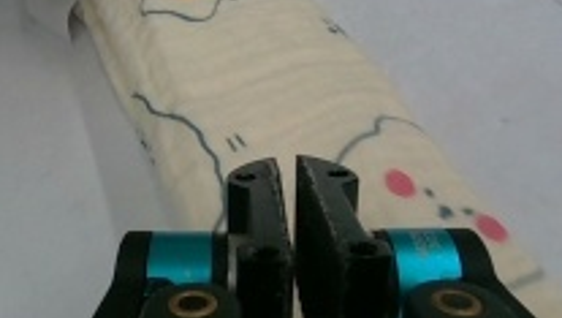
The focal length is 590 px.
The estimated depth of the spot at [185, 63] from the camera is 7.3in.
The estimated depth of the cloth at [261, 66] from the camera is 7.2in.
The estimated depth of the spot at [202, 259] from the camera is 3.1in.
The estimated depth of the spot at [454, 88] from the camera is 7.3in.
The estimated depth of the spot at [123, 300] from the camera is 2.9in.
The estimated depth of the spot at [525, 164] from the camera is 6.5in.
